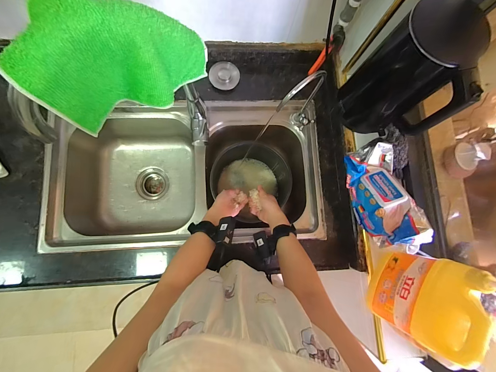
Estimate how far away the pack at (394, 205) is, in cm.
54.1
